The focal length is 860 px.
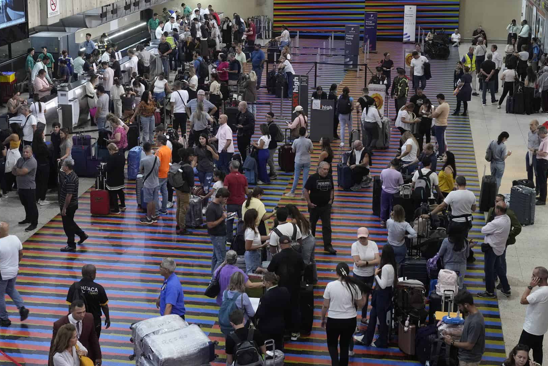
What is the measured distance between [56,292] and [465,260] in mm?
5158

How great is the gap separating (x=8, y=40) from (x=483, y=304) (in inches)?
418

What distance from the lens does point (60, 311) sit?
10.6m

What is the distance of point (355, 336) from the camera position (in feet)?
33.0

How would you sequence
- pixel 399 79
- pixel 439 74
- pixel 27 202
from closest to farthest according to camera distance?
pixel 27 202
pixel 399 79
pixel 439 74

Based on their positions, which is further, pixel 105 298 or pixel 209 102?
pixel 209 102

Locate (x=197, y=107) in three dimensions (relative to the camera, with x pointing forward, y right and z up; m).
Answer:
(16.48, -1.48, 1.45)

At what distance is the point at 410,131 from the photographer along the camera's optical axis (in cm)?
1544

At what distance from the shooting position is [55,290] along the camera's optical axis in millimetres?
11255

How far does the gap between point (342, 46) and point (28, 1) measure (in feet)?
61.4

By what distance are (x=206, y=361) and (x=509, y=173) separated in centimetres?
1024

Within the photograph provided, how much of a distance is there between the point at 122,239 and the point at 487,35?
26558mm

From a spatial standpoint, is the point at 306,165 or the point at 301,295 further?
the point at 306,165

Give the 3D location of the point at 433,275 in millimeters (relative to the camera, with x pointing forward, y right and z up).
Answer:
(10197, 1859, -1074)

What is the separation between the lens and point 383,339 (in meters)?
9.76

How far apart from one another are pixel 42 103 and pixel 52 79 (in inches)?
156

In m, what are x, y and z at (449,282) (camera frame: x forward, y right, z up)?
(9.28, 1.87, -1.05)

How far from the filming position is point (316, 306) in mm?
10873

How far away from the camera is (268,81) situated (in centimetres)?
2392

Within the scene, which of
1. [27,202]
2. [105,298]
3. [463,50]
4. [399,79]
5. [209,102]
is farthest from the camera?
[463,50]

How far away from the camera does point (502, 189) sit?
15756mm

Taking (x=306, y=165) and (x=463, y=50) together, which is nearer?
(x=306, y=165)

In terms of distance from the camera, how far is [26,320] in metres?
10.3
